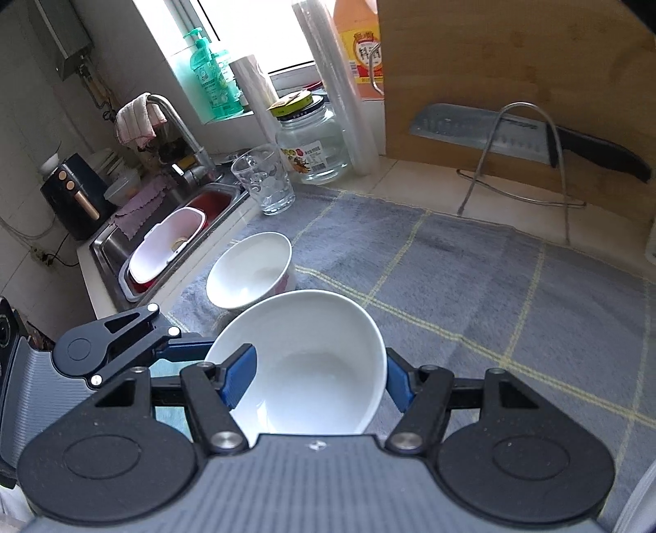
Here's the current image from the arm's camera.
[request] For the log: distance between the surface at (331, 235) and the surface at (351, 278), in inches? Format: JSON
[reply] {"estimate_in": 3.5}
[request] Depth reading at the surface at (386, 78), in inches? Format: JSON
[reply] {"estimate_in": 13.1}
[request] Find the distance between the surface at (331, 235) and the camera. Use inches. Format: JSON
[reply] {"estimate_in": 16.3}
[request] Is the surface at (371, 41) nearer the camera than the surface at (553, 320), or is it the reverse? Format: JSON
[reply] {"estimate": "surface at (553, 320)"}
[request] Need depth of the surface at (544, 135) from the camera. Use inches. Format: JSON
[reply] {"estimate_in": 9.0}
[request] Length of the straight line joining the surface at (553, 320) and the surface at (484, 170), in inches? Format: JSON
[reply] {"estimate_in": 7.5}
